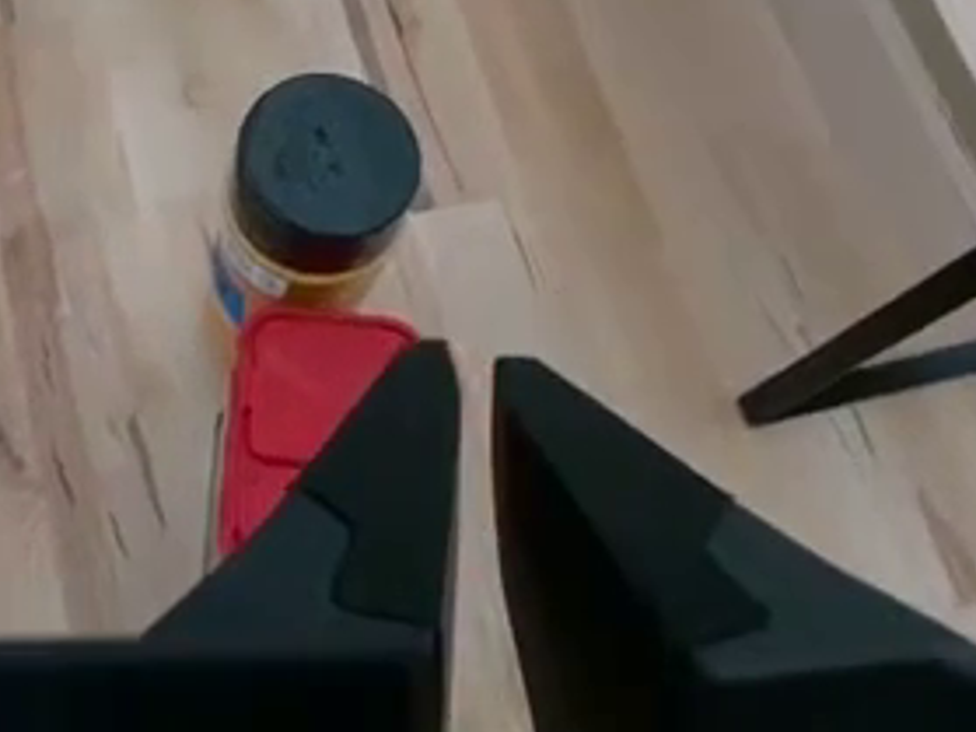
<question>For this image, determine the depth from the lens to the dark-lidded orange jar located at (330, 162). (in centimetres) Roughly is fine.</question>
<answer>Roughly 27 centimetres from the viewpoint.</answer>
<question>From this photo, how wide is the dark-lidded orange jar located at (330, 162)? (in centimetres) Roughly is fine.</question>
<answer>Maybe 4 centimetres.</answer>
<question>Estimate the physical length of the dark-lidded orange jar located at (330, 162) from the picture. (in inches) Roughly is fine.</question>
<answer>My estimate is 2 inches.</answer>
